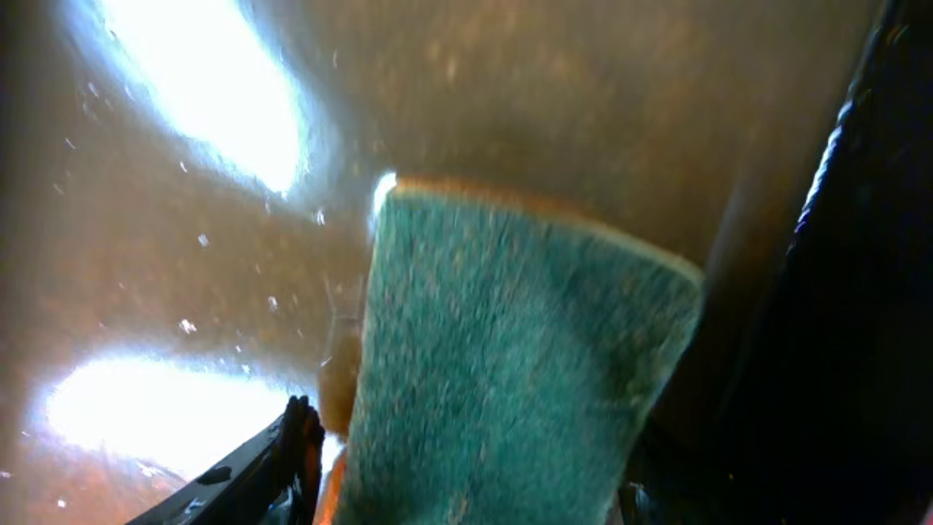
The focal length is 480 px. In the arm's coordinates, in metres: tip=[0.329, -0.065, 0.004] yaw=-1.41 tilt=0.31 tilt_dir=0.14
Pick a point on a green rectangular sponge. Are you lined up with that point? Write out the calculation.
Green rectangular sponge: pixel (509, 363)
Where the gripper would land: (463, 431)
Error right in the picture ≈ 0.007 m
Error up in the picture ≈ 0.018 m
Picture right, in the arm's axes = (cos(yaw), sin(yaw)) = (cos(-1.41), sin(-1.41)) = (0.160, -0.987)
Picture up, in the arm's axes = (-sin(yaw), cos(yaw)) = (0.987, 0.160)
Move = error right · picture right + error up · picture up = 0.007 · (0.160, -0.987) + 0.018 · (0.987, 0.160) = (0.019, -0.004) m
Target = tip + move = (0.329, -0.065) + (0.019, -0.004) = (0.348, -0.069) m
Length of the move = √(0.019² + (-0.004)²) = 0.019 m
Lined up (within 0.02 m)? 0.019 < 0.02, so yes
